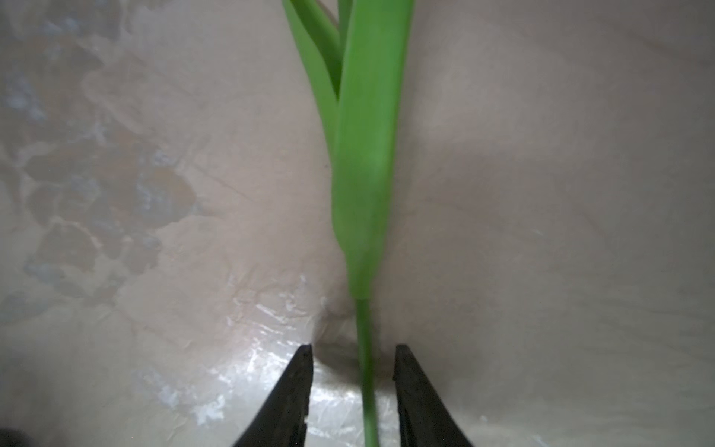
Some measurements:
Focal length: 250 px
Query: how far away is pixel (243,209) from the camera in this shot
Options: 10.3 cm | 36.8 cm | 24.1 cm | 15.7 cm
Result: 10.3 cm
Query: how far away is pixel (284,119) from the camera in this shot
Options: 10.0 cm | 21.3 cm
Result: 10.0 cm
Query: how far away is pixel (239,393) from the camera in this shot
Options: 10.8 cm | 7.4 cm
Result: 10.8 cm
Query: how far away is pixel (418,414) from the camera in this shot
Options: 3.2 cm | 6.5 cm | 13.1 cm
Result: 6.5 cm
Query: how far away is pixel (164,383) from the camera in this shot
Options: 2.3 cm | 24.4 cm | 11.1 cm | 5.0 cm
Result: 11.1 cm
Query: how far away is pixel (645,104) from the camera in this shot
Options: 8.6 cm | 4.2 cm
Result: 8.6 cm
